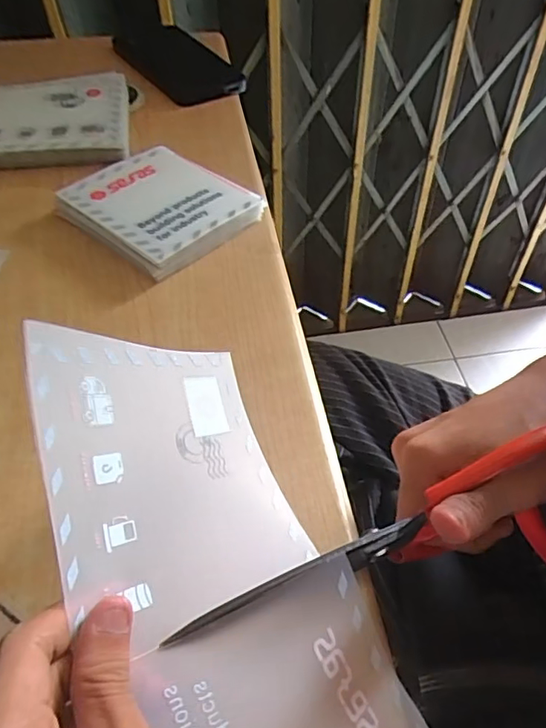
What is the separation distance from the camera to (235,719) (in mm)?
183

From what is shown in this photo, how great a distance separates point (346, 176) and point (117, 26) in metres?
0.45

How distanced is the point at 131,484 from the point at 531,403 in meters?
0.19

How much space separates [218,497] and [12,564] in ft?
0.32

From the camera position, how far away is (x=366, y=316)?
1.46m

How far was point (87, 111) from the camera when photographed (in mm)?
471

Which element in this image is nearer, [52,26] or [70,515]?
[70,515]

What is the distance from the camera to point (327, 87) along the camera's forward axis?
0.95 meters

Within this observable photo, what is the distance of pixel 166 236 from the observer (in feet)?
1.20

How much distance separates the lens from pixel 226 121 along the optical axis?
51.5cm

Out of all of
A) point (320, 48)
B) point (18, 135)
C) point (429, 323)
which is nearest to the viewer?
point (18, 135)

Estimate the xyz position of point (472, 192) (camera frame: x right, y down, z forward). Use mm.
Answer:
(433, -364, 1160)

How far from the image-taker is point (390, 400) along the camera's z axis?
1.666 feet

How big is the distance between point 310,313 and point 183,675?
1.27 meters

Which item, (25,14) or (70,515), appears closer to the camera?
(70,515)

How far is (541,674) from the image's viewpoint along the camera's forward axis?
32.4 cm

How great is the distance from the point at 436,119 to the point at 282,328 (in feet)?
2.88

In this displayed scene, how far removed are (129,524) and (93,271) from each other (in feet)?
0.71

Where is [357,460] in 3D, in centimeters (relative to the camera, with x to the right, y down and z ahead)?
(7.9, 9.1, 48.4)

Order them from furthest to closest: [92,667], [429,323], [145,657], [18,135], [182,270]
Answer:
1. [429,323]
2. [18,135]
3. [182,270]
4. [145,657]
5. [92,667]

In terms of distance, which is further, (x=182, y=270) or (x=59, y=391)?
(x=182, y=270)

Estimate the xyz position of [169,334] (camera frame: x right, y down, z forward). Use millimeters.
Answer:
(-62, -16, 333)

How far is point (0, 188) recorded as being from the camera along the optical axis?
435 mm
